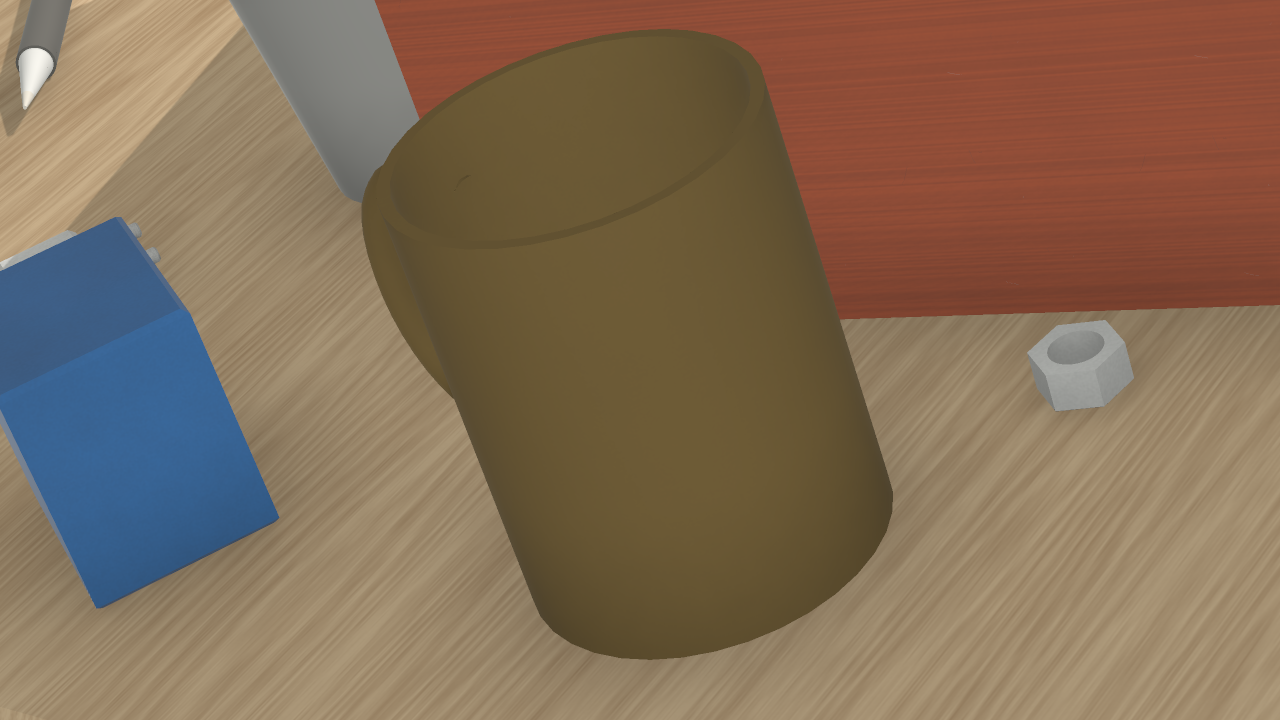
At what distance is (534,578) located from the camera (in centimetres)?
70.3

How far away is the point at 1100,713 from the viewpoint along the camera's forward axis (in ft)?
2.09

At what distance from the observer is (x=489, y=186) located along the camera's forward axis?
709 millimetres

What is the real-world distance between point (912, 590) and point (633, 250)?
0.10 metres

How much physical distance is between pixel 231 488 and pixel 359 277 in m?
0.11

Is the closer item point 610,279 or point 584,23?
point 610,279

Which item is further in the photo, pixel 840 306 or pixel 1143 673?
pixel 840 306

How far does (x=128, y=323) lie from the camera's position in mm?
750

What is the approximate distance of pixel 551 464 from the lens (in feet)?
2.19

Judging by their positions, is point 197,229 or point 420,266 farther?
point 197,229

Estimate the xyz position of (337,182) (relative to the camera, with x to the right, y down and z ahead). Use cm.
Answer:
(-8.4, -4.9, 90.9)

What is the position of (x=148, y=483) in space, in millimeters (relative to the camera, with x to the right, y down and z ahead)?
(-115, 29, 762)

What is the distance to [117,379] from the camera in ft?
2.46

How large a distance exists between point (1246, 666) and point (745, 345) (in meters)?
0.12

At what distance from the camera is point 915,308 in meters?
0.77

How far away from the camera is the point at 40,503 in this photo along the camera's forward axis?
2.640 ft

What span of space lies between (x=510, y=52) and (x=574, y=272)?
0.472 ft

